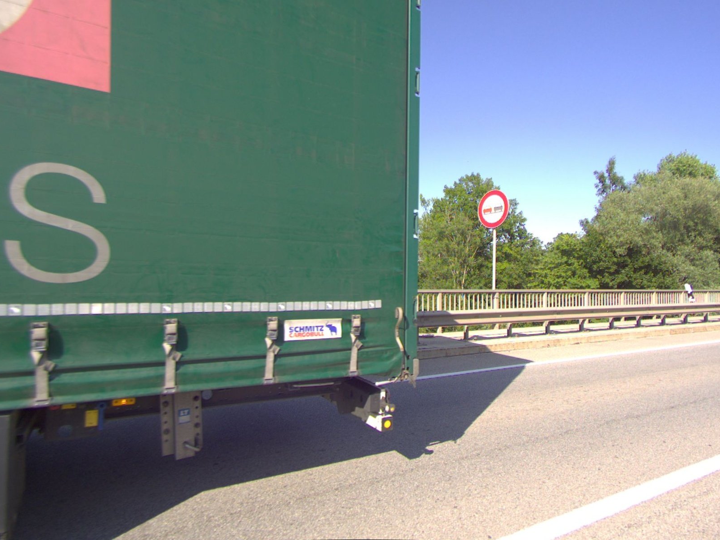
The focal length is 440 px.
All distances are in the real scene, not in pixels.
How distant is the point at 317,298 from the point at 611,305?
1133 centimetres

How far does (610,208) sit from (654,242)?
456 cm

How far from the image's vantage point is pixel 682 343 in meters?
10.1

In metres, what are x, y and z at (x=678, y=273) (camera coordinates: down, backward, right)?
(0.31, -40.14, 29.12)

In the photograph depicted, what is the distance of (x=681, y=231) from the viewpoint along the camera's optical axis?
42027mm

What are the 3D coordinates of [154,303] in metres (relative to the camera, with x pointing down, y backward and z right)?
(0.17, -2.30, -1.06)

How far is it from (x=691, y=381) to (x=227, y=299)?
22.6 ft

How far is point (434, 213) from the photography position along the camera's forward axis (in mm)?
3315

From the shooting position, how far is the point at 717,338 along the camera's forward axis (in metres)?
10.9

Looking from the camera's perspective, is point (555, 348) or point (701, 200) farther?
point (701, 200)

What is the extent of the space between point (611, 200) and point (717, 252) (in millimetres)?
9775

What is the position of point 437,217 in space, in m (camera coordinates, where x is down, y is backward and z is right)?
(-0.37, -3.24, 0.57)

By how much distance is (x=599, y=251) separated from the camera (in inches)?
1554

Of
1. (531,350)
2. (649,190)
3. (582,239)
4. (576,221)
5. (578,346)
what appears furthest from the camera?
(576,221)

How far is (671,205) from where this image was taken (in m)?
36.1

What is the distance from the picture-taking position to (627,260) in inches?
1597

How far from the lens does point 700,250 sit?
37155mm

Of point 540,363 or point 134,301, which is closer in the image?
point 134,301

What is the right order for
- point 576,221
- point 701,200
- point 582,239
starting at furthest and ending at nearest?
point 576,221
point 582,239
point 701,200

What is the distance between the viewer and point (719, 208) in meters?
35.9

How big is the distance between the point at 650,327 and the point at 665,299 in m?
4.82

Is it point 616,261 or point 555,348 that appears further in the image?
point 616,261

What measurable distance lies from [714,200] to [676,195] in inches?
115
